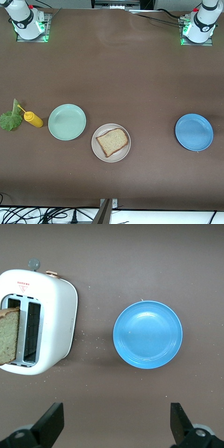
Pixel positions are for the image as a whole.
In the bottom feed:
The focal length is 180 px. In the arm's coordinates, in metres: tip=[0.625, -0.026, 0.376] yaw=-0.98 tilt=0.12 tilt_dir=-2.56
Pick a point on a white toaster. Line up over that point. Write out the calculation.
White toaster: at (57, 313)
Going straight down, the gripper lands at: (125, 332)
Offset right in the image ≈ -0.139 m
Offset up in the image ≈ 0.071 m
Image right, in the arm's axes = (cos(yaw), sin(yaw)) = (cos(-0.98), sin(-0.98)) = (0.557, -0.830)
Image up, in the arm's axes = (-sin(yaw), cos(yaw)) = (0.830, 0.557)
Move = offset right × image right + offset up × image up = -0.139 × (0.557, -0.830) + 0.071 × (0.830, 0.557) = (-0.018, 0.155) m
New position = tip + move = (0.625, -0.026) + (-0.018, 0.155) = (0.607, 0.129) m
Length of the move = √((-0.018)² + 0.155²) = 0.156 m
Already lined up (within 0.02 m)? 0.156 ≥ 0.02, so no
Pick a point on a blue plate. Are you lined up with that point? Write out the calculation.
Blue plate: at (147, 334)
Going straight down, the gripper lands at: (125, 332)
Offset right in the image ≈ 0.065 m
Offset up in the image ≈ -0.007 m
Image right, in the arm's axes = (cos(yaw), sin(yaw)) = (cos(-0.98), sin(-0.98)) = (0.557, -0.830)
Image up, in the arm's axes = (-sin(yaw), cos(yaw)) = (0.830, 0.557)
Move = offset right × image right + offset up × image up = 0.065 × (0.557, -0.830) + (-0.007) × (0.830, 0.557) = (0.030, -0.058) m
New position = tip + move = (0.625, -0.026) + (0.030, -0.058) = (0.655, -0.084) m
Length of the move = √(0.030² + (-0.058)²) = 0.065 m
Lined up (within 0.02 m)? 0.065 ≥ 0.02, so no
